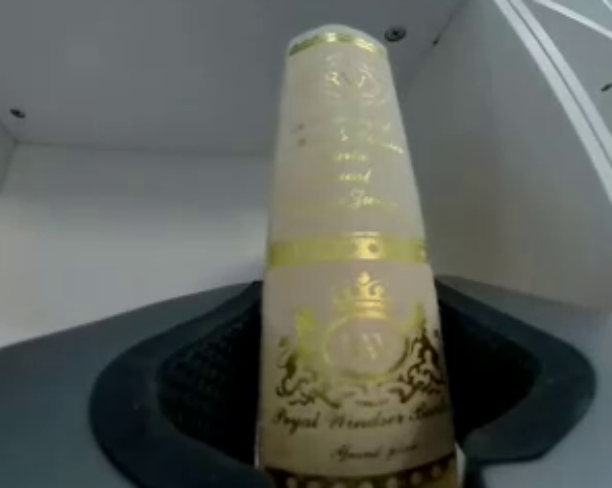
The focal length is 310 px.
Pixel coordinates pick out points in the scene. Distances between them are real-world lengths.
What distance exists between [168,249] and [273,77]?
0.596ft

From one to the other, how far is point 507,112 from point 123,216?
31.9 cm

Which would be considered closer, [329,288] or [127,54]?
[329,288]

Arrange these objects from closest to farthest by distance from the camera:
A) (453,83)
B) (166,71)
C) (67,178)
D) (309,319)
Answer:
1. (309,319)
2. (453,83)
3. (166,71)
4. (67,178)

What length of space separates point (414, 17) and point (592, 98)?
286 mm

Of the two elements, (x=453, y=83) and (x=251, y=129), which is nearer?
(x=453, y=83)

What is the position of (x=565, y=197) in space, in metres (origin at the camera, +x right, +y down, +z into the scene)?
(0.112, -0.012, 0.111)

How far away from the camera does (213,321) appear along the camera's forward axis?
0.075 metres

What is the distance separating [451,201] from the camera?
18.6cm

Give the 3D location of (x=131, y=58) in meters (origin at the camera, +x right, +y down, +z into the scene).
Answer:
(-0.127, -0.120, 0.178)

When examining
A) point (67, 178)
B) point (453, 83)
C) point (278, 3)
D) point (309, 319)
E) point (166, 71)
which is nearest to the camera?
point (309, 319)

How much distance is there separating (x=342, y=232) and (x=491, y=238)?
12.1 cm

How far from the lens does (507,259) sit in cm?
14.9

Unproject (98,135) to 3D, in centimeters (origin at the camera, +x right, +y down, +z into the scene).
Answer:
(-20.8, -9.3, 26.8)

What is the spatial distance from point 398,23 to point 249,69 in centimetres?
11.2

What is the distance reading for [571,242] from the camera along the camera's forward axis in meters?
0.112

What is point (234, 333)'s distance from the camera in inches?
3.16

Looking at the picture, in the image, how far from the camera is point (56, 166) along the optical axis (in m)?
0.272

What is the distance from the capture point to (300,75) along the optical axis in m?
0.094

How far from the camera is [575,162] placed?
0.339 ft

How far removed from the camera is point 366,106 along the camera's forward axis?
0.289ft

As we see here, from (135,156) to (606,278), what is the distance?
1.211 ft

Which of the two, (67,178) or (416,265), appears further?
(67,178)
